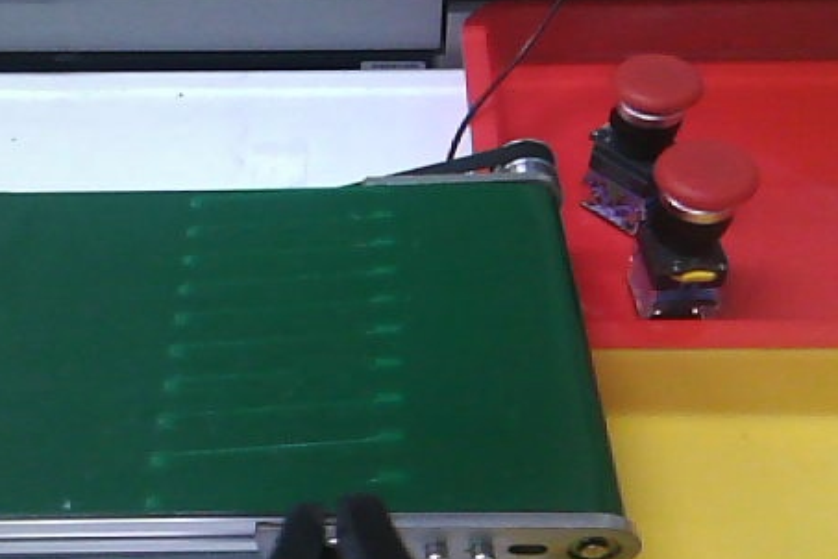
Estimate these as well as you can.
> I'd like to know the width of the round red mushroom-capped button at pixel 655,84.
3.5 cm
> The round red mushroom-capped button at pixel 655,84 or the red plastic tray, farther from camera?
the red plastic tray
